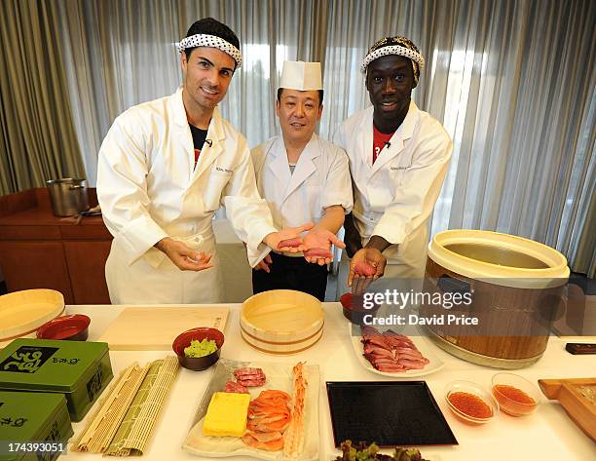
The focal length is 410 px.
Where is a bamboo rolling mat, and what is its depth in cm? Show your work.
Location: (129, 410)
Endpoints: (93, 452), (173, 357)
Apparent span = √((173 - 93)² + (452 - 357)²) = 124 px
Actual span ≈ 27.5 cm
Depth = focal length × actual span / apparent span = 410 × 27.5 / 124 = 90.9 cm
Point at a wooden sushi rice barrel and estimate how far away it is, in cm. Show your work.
Location: (496, 294)
Endpoints: (443, 232), (542, 353)
Apparent span = √((542 - 443)² + (353 - 232)²) = 156 px
Actual span ≈ 39.7 cm
Depth = focal length × actual span / apparent span = 410 × 39.7 / 156 = 104.3 cm
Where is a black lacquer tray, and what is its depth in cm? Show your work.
Location: (387, 413)
Endpoints: (329, 403), (448, 425)
Apparent span = √((448 - 329)² + (425 - 403)²) = 121 px
Actual span ≈ 27.2 cm
Depth = focal length × actual span / apparent span = 410 × 27.2 / 121 = 92.2 cm
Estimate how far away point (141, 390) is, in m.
0.971
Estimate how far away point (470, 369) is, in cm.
107.1
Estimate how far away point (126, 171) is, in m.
1.362
